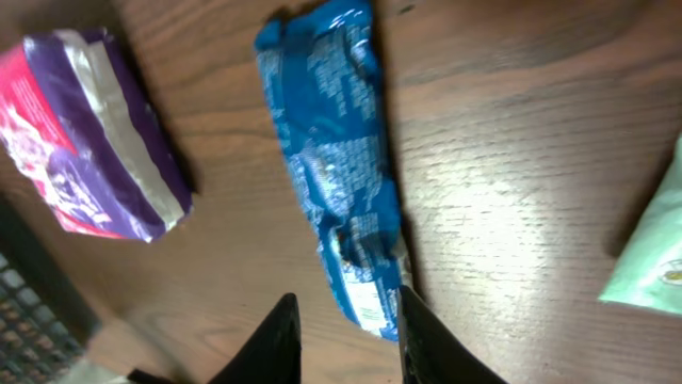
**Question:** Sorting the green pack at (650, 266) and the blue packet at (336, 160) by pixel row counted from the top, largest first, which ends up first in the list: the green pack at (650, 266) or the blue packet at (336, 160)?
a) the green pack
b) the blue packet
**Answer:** a

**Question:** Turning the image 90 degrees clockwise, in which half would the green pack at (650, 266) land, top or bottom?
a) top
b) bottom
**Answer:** b

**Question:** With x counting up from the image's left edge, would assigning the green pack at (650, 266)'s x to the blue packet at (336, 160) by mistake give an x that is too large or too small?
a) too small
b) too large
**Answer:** b

